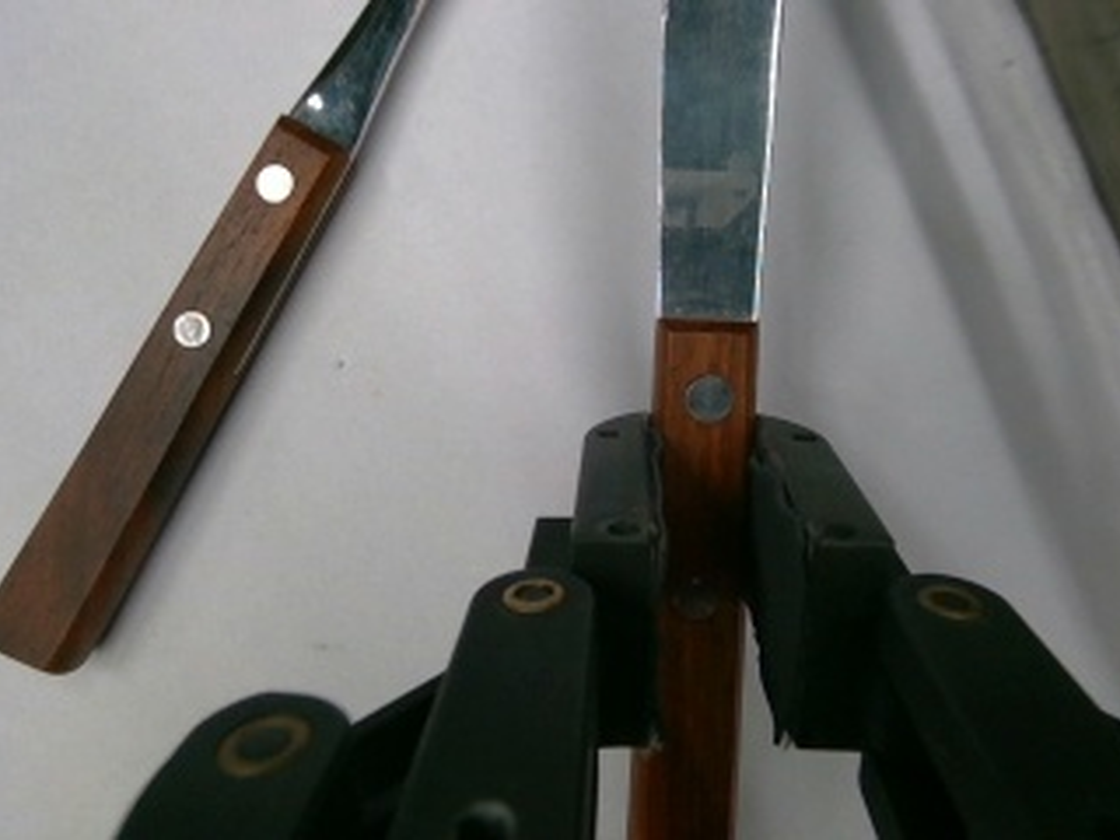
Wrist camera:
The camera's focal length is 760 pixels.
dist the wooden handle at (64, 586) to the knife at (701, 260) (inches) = 4.4
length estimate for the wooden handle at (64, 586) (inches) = 3.7
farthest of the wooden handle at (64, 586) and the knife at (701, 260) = wooden handle
